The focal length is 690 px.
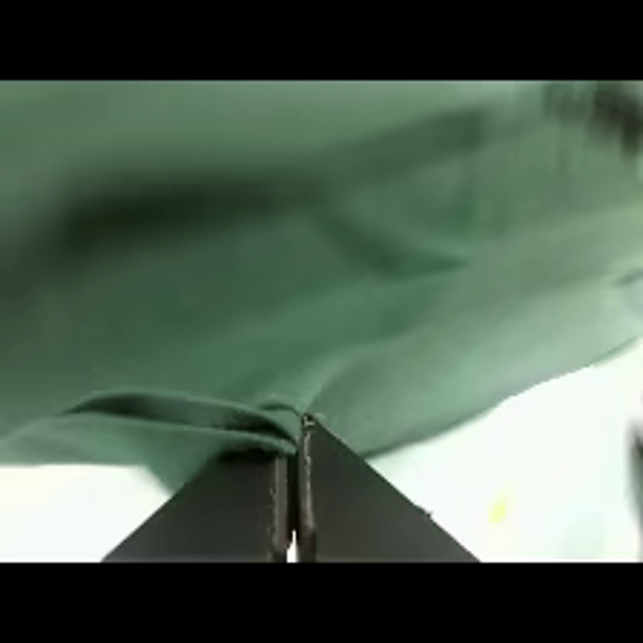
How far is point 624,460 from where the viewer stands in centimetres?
64.9

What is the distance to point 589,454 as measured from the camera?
59.6 centimetres

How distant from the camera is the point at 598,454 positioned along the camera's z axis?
60.8 centimetres

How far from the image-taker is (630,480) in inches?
26.06

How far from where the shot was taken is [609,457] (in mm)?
625

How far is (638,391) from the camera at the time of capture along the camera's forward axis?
2.143 ft
